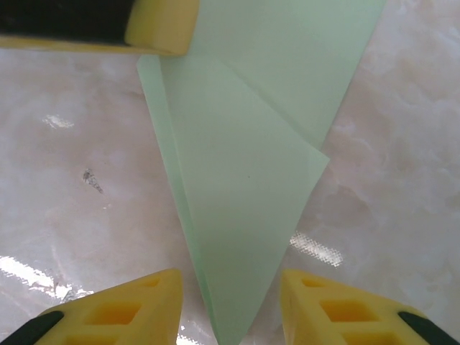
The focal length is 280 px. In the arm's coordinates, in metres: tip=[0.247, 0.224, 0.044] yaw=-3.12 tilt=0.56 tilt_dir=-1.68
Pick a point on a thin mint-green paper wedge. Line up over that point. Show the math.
Thin mint-green paper wedge: at (244, 202)
Spot straight below the gripper: (225, 260)
Error right in the picture ≈ 0.009 m
Error up in the picture ≈ 0.027 m
Picture right, in the arm's axes = (cos(yaw), sin(yaw)) = (cos(-3.12), sin(-3.12)) = (-1.000, -0.022)
Picture up, in the arm's axes = (-sin(yaw), cos(yaw)) = (0.022, -1.000)
Move = error right · picture right + error up · picture up = 0.009 · (-1.000, -0.022) + 0.027 · (0.022, -1.000) = (-0.008, -0.027) m
New position = tip + move = (0.247, 0.224) + (-0.008, -0.027) = (0.239, 0.197) m
Length of the move = √((-0.008)² + (-0.027)²) = 0.028 m
Lined up to begin with (within 0.02 m)? 0.028 ≥ 0.02, so no
